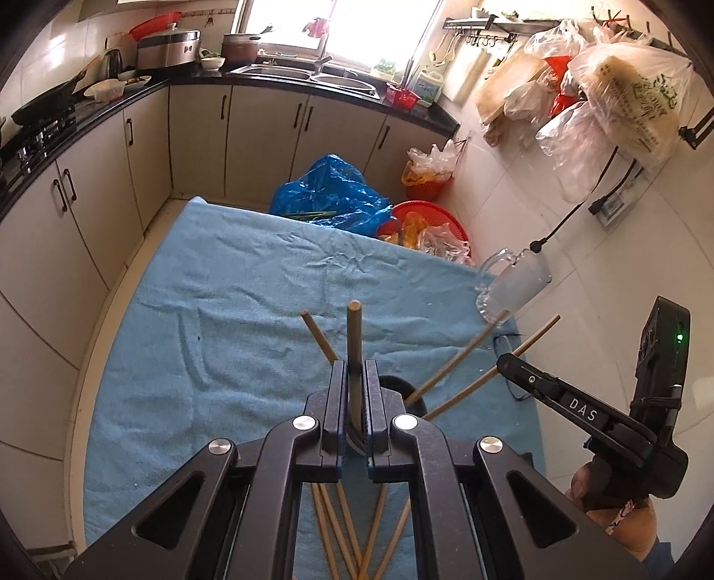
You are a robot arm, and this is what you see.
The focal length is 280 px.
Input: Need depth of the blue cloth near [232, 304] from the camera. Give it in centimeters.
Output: 35.0 centimeters
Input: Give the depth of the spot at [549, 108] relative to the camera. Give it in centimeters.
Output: 49.6 centimeters
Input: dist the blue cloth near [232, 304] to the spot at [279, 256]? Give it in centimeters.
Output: 11.5 centimeters
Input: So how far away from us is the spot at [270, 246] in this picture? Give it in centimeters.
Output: 42.9 centimeters
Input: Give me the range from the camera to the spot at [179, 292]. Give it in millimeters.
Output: 328 millimeters
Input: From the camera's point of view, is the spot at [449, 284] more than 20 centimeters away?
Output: Yes
